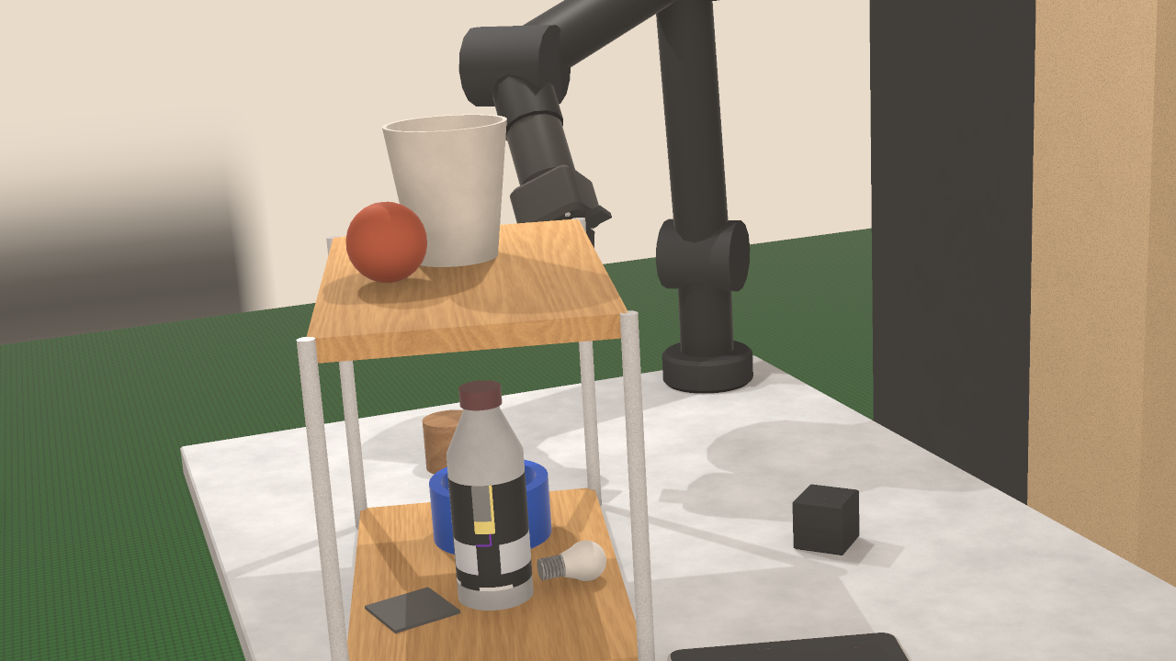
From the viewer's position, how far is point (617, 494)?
4.515 ft

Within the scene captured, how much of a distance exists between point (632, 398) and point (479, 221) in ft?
0.715

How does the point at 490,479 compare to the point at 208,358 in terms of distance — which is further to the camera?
the point at 208,358

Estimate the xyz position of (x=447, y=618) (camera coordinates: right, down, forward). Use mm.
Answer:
(-100, 205, 1115)

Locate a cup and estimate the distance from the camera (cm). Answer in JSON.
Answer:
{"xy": [451, 183], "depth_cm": 111.5}

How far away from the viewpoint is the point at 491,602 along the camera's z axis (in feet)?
3.679

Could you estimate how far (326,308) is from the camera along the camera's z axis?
3.408ft

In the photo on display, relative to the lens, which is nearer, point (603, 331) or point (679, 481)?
point (603, 331)

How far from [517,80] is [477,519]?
0.474m

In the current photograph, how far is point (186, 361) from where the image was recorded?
16.641 ft

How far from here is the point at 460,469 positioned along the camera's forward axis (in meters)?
1.100

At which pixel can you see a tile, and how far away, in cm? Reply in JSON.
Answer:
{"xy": [412, 610], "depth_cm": 112.5}

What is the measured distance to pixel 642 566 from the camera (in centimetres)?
101.9

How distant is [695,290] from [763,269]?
4275 mm

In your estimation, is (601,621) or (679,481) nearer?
(601,621)

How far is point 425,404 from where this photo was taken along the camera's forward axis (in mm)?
4473

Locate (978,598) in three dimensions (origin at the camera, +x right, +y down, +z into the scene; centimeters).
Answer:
(28.3, 19.4, 113.4)

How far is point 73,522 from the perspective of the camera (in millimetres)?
3721

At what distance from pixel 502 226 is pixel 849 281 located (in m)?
4.451
